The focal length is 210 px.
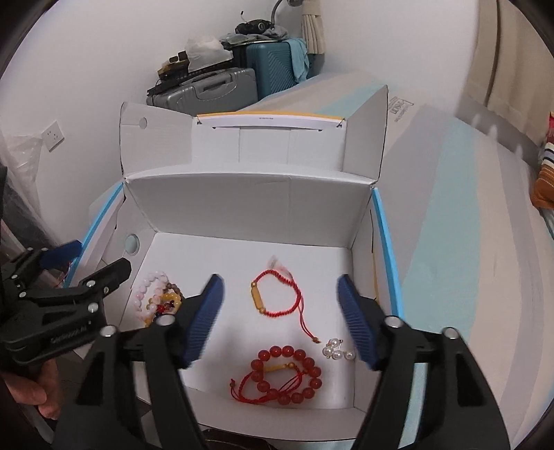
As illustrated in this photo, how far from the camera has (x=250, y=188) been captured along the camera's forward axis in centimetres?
24.0

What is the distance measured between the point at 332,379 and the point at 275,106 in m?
0.766

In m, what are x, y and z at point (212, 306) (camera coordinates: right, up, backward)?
(-0.035, -0.040, -0.096)

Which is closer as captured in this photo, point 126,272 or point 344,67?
point 126,272

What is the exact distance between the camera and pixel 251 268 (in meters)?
0.284

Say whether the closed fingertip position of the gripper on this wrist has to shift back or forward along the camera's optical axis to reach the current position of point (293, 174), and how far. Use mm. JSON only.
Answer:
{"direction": "forward", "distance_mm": 93}

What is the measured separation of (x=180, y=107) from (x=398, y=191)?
0.717 meters

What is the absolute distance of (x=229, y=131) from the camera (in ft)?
1.389

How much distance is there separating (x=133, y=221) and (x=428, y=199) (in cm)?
55.5

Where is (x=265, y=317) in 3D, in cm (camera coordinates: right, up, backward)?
(-2.2, -11.1, -24.1)

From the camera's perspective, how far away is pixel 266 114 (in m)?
0.407

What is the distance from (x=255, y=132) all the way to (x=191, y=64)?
55.9 cm

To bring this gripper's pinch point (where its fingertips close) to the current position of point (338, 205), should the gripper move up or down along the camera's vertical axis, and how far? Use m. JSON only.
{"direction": "up", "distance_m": 0.060}

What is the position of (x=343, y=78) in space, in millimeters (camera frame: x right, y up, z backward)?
(313, 759, -875)

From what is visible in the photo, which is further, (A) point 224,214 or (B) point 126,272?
(A) point 224,214

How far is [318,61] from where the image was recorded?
1.001 metres

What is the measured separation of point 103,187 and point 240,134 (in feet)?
2.470

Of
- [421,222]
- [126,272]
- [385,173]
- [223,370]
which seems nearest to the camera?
[126,272]

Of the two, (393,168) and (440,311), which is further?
(393,168)

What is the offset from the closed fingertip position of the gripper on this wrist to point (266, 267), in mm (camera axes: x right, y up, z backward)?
(-24, -20, -156)

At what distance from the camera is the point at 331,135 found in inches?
16.15

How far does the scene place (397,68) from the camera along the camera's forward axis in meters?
0.761

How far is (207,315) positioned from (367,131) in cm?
28.0

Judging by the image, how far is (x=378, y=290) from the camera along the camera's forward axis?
168 millimetres

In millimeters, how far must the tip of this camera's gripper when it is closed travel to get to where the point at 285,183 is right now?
130

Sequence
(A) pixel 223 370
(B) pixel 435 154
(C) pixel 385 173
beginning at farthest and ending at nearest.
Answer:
(B) pixel 435 154, (C) pixel 385 173, (A) pixel 223 370

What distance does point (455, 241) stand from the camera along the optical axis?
0.304 meters
